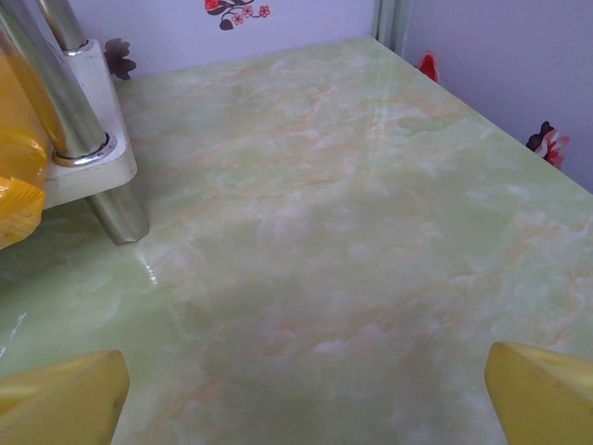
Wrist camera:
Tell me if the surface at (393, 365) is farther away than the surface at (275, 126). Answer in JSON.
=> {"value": false}
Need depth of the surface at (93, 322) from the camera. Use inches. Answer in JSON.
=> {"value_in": 7.5}
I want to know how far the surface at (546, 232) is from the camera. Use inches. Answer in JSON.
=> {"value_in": 8.7}
